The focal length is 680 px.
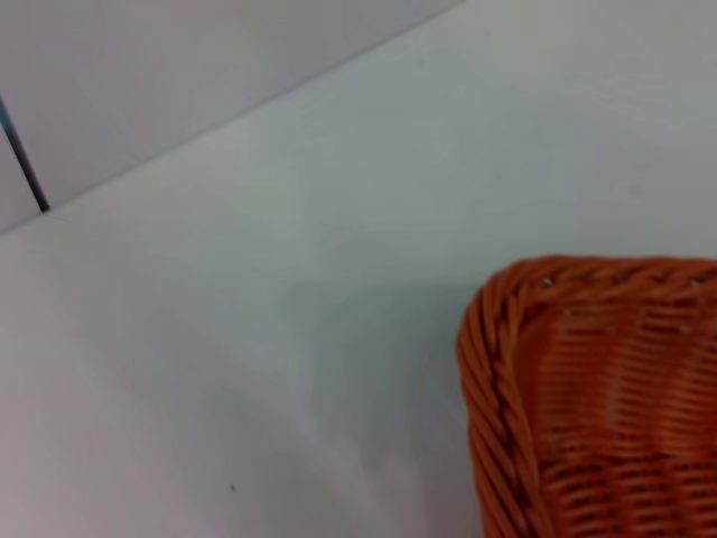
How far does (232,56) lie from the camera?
0.322 meters

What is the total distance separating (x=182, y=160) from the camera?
1.124 feet

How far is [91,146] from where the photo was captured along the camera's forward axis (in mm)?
308

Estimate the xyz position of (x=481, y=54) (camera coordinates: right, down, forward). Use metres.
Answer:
(0.076, -0.128, 0.403)

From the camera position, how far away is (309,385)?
11.56 inches

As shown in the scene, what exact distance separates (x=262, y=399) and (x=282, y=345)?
2.6 centimetres

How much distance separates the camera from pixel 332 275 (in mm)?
321

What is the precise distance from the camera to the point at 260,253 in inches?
12.72

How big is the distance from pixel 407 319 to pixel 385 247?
40 millimetres

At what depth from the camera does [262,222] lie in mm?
332

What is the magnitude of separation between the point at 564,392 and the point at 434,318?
6.5cm

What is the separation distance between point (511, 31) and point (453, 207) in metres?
0.139

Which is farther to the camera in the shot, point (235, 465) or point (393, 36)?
point (393, 36)

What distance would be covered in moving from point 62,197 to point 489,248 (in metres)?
0.204

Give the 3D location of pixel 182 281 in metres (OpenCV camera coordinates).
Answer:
(-0.077, 0.005, 0.312)

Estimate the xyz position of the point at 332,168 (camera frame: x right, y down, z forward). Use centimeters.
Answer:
(-1.0, -5.4, 35.3)

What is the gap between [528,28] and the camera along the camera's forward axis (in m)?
0.417

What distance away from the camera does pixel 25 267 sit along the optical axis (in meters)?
0.307

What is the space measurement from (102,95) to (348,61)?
0.485 feet
